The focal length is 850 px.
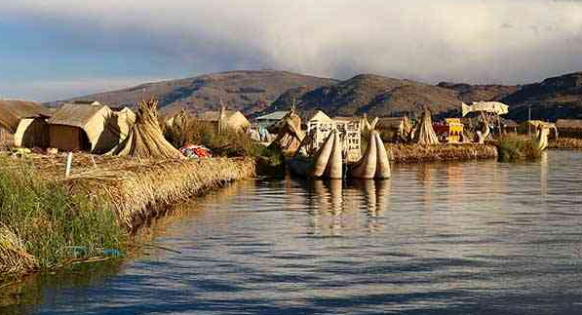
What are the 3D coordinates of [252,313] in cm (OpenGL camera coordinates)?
(-50, -207, -1136)

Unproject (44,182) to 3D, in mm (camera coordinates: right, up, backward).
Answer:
(-4398, -450, -15258)

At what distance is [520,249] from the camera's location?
1706 centimetres

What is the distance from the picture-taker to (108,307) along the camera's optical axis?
1160 cm

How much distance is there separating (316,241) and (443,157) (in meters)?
40.5

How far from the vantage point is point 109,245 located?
15210 millimetres

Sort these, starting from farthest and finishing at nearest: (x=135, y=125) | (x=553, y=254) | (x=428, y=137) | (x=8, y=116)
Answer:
(x=428, y=137)
(x=8, y=116)
(x=135, y=125)
(x=553, y=254)

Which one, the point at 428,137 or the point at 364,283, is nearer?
the point at 364,283

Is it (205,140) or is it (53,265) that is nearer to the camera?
(53,265)

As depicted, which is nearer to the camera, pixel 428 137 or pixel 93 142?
pixel 93 142

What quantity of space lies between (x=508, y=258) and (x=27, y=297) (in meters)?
8.67

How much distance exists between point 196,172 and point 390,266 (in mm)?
14117

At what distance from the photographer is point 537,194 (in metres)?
30.3

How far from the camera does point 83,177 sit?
59.9ft

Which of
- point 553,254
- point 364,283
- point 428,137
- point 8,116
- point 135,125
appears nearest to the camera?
point 364,283

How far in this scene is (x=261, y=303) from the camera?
1192cm

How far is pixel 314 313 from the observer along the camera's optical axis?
1138 cm

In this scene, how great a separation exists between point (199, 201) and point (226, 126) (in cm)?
1647

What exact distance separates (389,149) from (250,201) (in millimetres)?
29048

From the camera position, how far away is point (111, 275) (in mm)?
13589

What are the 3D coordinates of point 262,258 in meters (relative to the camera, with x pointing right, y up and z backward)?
(-0.52, -1.85, -15.63)

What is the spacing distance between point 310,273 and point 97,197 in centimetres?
482

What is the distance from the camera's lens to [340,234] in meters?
19.3
